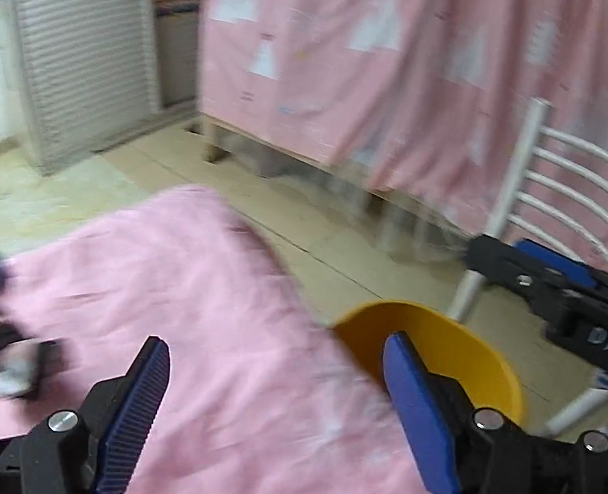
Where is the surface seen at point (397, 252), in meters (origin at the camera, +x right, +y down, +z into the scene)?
(0.338, 0.022, 1.422)

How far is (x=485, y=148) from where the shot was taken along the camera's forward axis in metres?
1.16

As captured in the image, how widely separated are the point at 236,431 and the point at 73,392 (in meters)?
0.10

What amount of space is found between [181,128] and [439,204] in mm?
1586

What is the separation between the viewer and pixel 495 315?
130.3cm

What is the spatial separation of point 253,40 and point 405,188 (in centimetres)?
81.0

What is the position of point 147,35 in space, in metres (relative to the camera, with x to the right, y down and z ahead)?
(-0.815, -1.130, 1.796)

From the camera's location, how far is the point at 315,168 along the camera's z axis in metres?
1.53

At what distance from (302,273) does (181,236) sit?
1.07 metres

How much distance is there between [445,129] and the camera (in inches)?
47.53

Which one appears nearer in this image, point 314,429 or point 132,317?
point 314,429

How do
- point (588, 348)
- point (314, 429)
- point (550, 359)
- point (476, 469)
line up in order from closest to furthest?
point (476, 469) → point (588, 348) → point (314, 429) → point (550, 359)

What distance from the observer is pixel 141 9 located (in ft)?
5.51

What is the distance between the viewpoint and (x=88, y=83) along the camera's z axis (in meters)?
1.68

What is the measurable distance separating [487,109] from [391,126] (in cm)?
32.6

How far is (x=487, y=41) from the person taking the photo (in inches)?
40.16

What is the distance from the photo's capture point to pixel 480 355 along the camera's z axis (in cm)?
40.0

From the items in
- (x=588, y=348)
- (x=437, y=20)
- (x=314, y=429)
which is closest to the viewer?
(x=588, y=348)

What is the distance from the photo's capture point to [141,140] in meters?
2.04

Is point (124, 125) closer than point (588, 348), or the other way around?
point (588, 348)

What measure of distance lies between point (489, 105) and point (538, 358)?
0.85 metres

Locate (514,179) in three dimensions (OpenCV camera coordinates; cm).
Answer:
(30.7, -9.5, 51.9)

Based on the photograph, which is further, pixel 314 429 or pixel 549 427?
pixel 549 427
